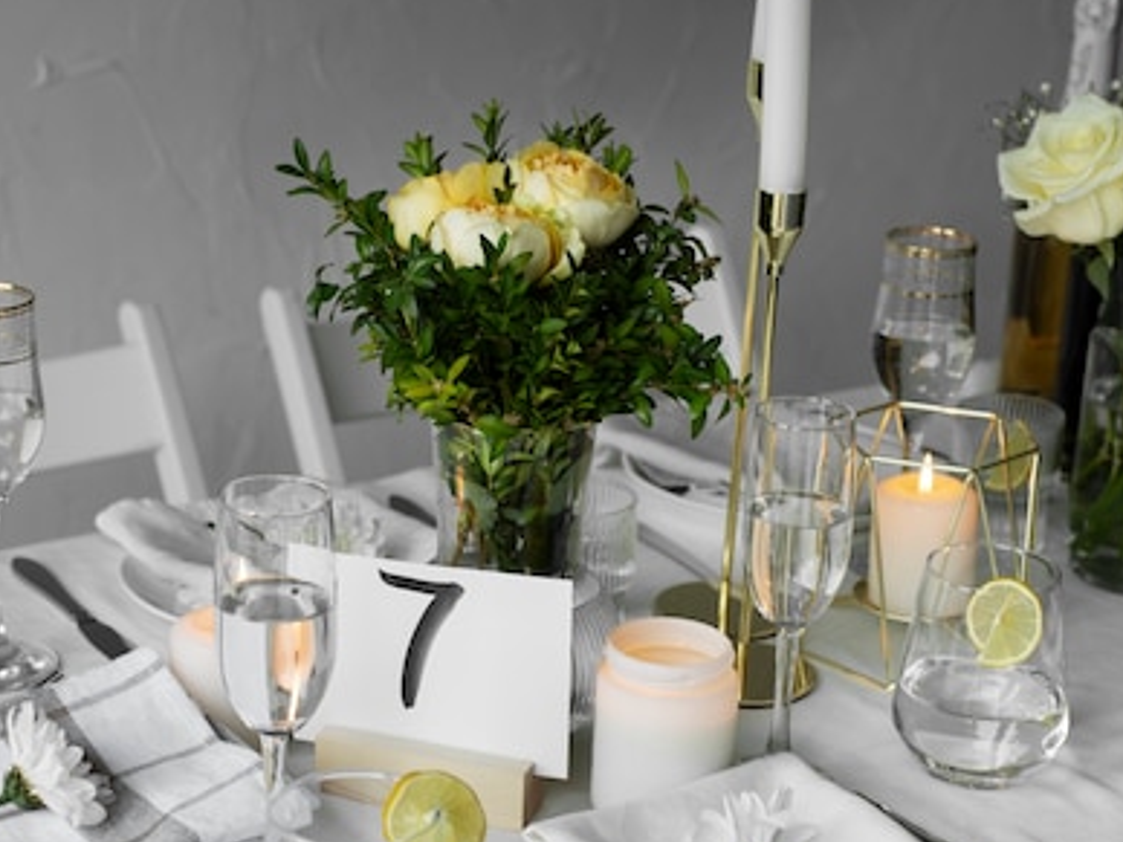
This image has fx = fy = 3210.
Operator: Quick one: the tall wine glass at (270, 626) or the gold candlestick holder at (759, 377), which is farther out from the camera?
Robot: The gold candlestick holder.
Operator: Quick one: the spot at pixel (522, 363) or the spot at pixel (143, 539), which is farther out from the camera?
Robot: The spot at pixel (143, 539).
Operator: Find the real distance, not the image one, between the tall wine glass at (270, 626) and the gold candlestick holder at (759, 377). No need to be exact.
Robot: Approximately 36 centimetres.
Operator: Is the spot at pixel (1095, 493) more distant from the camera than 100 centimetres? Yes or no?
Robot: Yes.
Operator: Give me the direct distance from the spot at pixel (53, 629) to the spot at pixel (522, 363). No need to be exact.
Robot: Approximately 36 centimetres.
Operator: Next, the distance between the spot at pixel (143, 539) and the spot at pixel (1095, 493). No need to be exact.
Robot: Approximately 56 centimetres.
